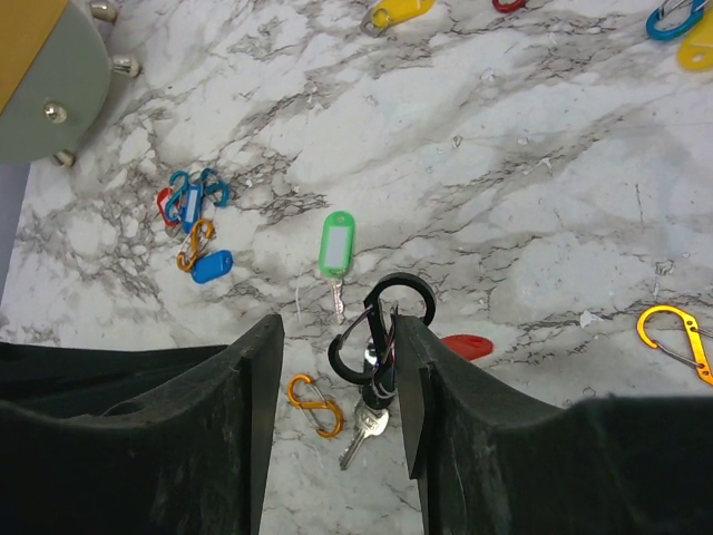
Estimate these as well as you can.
> How far apart, point to point, are the red key tag at (167, 192) and the small metal key at (370, 422), in mm?
305 millimetres
> What's the end-to-end length of the green key tag at (338, 233), in mm?
49 millimetres
> Between the blue key tag at (216, 264) and the green key tag at (338, 233), which is further from where the shot was taken?
the blue key tag
> What width must the gripper clear to close on the green key tag at (338, 233), in mm?
24 millimetres
> How far off is the green key tag at (338, 233) from the blue key tag at (216, 264), in mm?
128 millimetres
